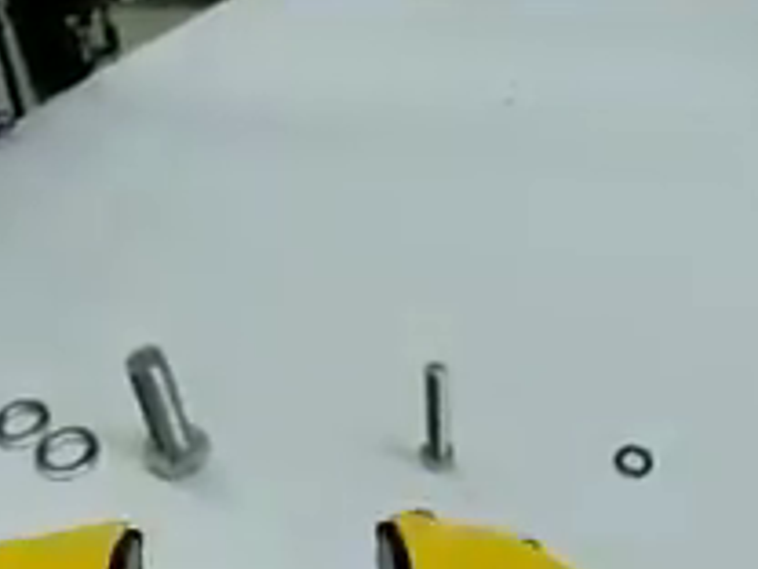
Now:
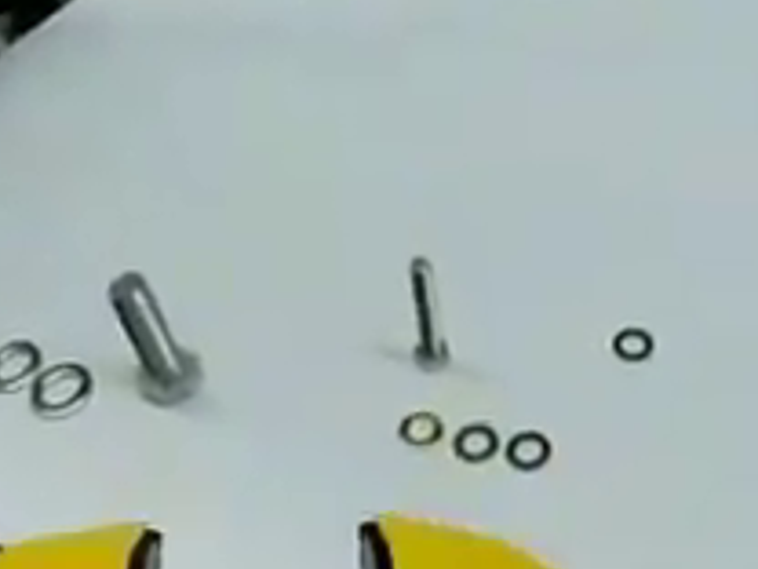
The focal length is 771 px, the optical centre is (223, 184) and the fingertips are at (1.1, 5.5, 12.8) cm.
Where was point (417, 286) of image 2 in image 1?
[429, 387]
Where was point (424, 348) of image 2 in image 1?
[430, 449]
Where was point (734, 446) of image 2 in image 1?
[722, 563]
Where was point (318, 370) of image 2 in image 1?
[325, 459]
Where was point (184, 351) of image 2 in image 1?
[193, 429]
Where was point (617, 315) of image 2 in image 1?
[618, 431]
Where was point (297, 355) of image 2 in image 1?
[304, 442]
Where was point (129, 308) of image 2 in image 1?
[144, 381]
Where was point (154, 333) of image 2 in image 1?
[167, 408]
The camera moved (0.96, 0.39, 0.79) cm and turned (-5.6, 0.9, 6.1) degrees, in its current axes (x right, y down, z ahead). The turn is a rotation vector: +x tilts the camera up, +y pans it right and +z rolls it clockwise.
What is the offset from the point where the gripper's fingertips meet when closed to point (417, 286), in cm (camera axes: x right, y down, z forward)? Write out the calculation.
In image 1: (429, 387)
Lens distortion: too large to triangulate
Depth ≈ 31.2 cm
Right of the camera ≈ 8.1 cm
Down from the camera ≈ 4.2 cm
From the fingertips = (right, down, depth) - fingertips = (8.1, 4.2, 31.2) - (1.1, 5.5, 12.8) = (7.0, -1.3, 18.4) cm
Between the fingers? no
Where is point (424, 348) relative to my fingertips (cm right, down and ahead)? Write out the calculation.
In image 1: (430, 449)
Lens distortion: too large to triangulate
Depth ≈ 33.4 cm
Right of the camera ≈ 9.1 cm
Down from the camera ≈ 7.4 cm
From the fingertips = (right, down, depth) - fingertips = (9.1, 7.4, 33.4) - (1.1, 5.5, 12.8) = (8.0, 1.9, 20.6) cm
Between the fingers? no
